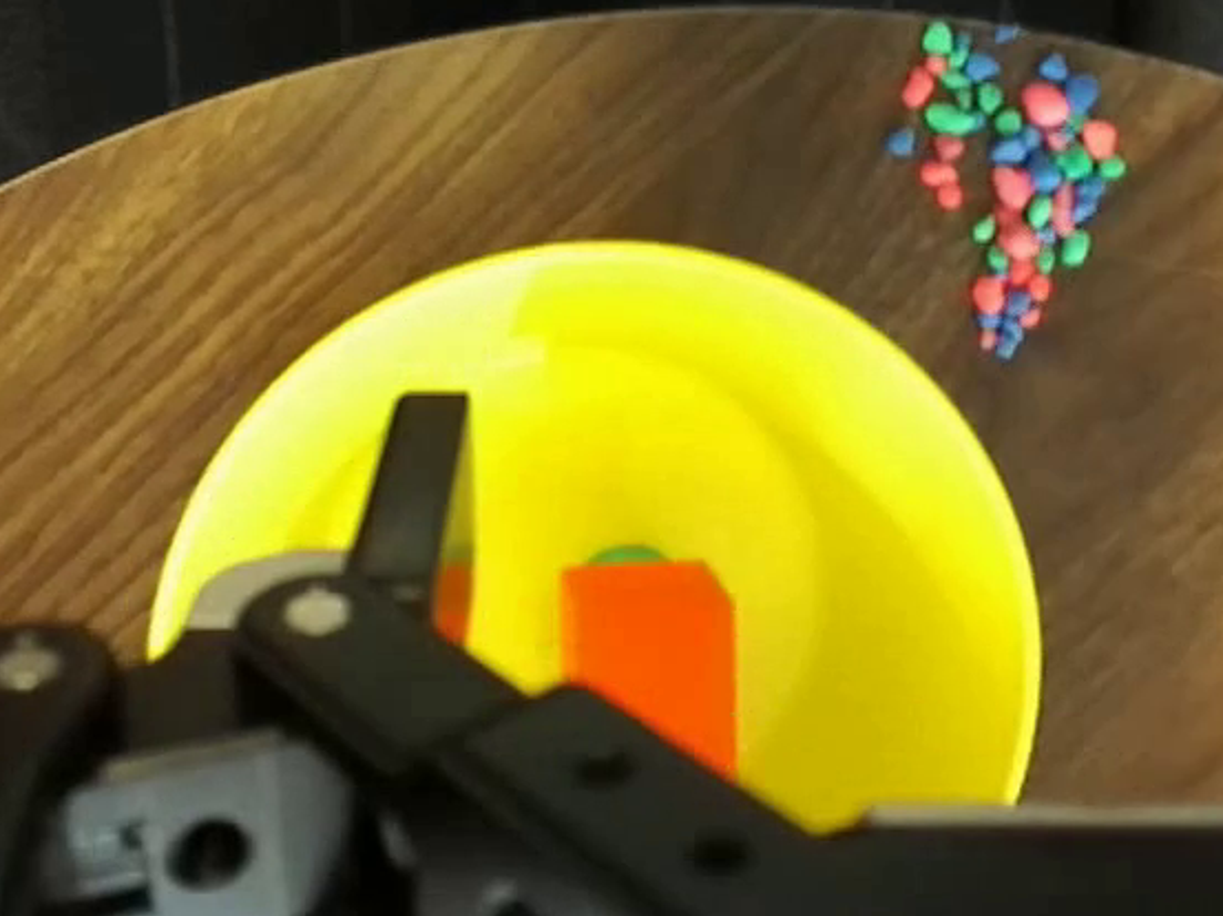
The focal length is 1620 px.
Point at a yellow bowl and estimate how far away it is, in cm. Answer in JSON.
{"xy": [711, 425], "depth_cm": 37.5}
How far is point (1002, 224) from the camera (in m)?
0.39
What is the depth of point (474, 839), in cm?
9.0
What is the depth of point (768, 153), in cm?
37.7
